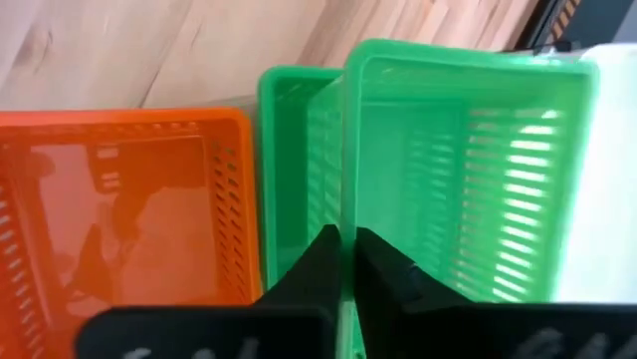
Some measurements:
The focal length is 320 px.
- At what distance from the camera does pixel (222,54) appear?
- Pixel (222,54) lies at roughly 0.314 metres from the camera.
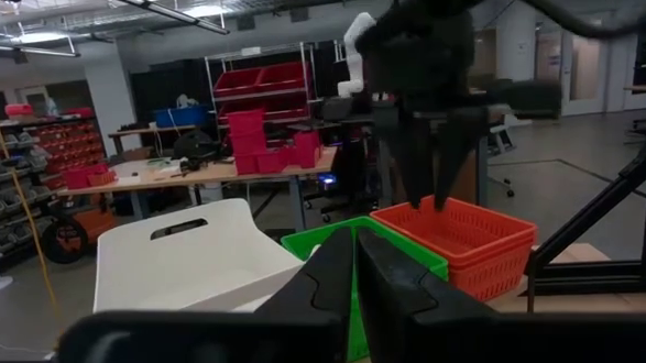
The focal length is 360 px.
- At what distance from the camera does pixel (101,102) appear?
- Pixel (101,102) lies at roughly 4.935 metres from the camera.
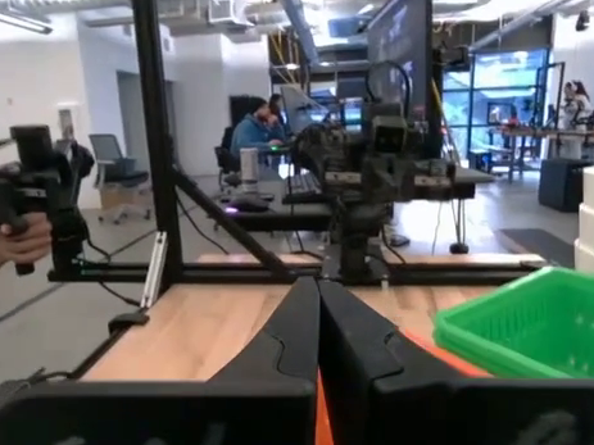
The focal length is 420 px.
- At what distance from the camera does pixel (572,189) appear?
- Pixel (572,189) lies at roughly 4.562 metres from the camera.
